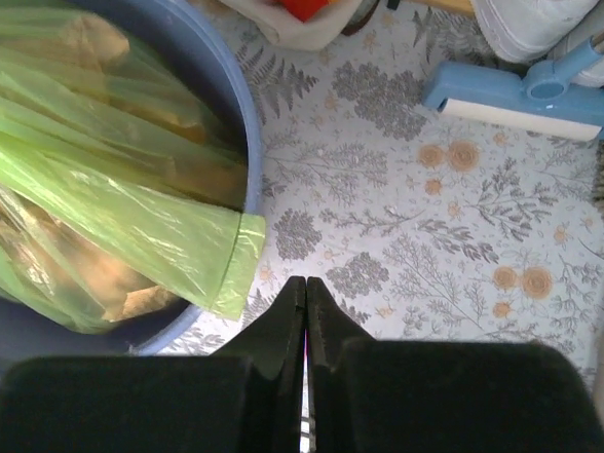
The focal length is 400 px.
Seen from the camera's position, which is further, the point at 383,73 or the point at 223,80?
the point at 383,73

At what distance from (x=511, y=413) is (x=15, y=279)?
0.26 m

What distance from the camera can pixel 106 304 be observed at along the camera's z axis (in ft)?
0.74

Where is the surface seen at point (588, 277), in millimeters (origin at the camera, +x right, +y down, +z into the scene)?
(351, 63, 481)

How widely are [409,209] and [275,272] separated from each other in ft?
0.60

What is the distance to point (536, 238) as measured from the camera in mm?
486

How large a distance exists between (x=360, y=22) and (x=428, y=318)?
37.9 centimetres

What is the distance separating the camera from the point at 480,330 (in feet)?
1.60

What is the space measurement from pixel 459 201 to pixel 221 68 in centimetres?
35.9

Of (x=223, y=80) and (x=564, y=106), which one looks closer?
(x=223, y=80)

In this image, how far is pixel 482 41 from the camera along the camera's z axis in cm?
50.5

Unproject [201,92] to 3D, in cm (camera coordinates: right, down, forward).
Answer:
(-6.9, -9.2, 27.7)

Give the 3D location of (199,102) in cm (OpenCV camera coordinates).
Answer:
(-6.4, -7.8, 25.2)

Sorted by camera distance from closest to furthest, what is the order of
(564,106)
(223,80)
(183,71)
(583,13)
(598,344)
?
1. (223,80)
2. (183,71)
3. (583,13)
4. (564,106)
5. (598,344)

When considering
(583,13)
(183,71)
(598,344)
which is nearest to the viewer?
(183,71)

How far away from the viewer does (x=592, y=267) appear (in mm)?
481

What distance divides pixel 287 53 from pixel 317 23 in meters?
0.06

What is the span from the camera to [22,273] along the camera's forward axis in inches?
8.60

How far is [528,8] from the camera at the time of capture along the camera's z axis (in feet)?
1.28

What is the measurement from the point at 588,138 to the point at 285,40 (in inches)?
14.88

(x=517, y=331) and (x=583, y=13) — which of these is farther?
(x=517, y=331)

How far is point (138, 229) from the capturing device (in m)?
0.20

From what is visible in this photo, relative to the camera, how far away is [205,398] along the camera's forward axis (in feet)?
0.10
